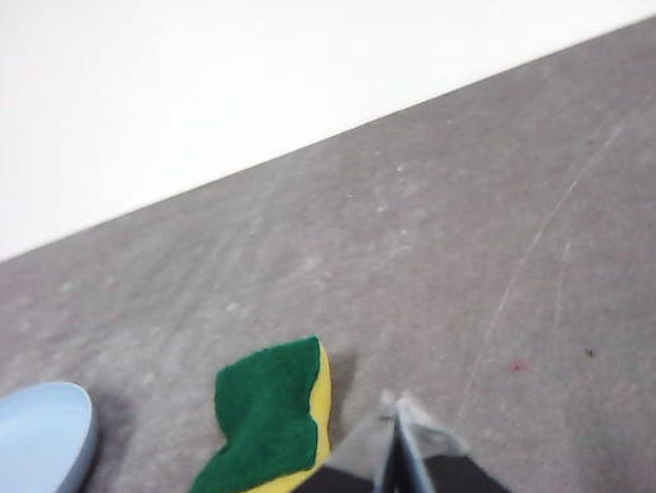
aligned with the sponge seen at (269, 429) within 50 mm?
No.
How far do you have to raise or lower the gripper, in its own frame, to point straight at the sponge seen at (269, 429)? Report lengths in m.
0.091 m down.
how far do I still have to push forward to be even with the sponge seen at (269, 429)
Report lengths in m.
~0.139 m.
